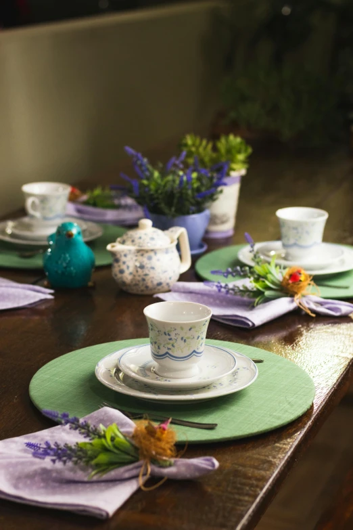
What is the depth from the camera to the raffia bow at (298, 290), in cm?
195.0
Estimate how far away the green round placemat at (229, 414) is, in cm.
156.9
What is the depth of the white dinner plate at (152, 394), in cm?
156.1
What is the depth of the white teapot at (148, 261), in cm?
203.3
